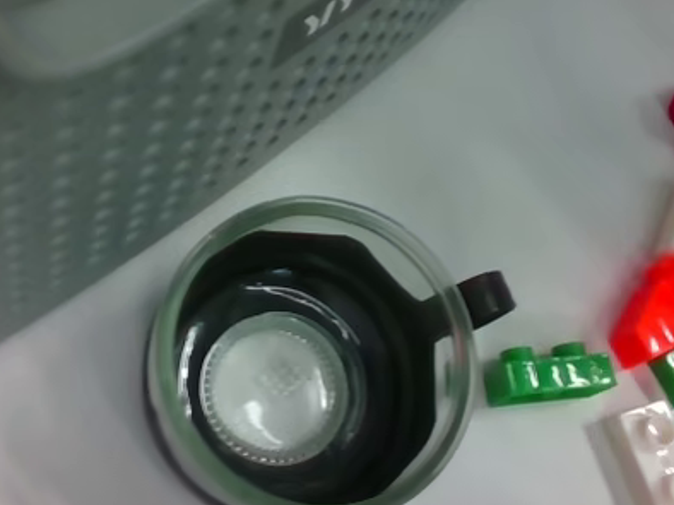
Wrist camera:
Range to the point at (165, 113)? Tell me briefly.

Roughly 7.3 in from the viewpoint.

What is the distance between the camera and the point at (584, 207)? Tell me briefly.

Somewhere near 12.7 in.

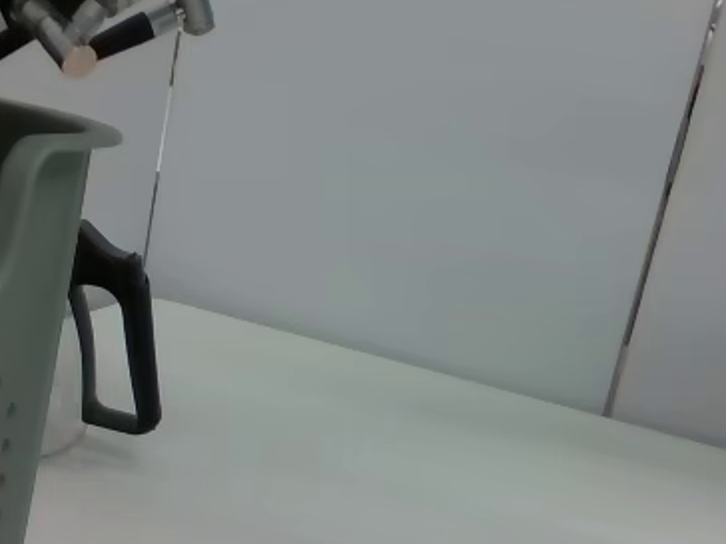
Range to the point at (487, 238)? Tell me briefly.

Roughly 35.9 in from the viewpoint.

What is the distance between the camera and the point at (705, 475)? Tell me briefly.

Somewhere near 31.5 in.

